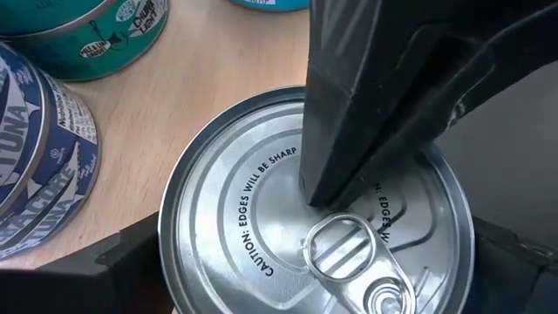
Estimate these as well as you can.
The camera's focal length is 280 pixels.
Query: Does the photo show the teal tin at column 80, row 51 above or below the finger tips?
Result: Above
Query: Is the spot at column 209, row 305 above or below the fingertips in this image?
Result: Below
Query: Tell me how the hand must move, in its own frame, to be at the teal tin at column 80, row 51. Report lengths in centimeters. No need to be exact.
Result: left by 10; up by 6; forward by 4
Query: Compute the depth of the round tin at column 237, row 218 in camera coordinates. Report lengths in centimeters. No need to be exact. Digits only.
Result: 8
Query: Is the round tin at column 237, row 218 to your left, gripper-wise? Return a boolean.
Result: True
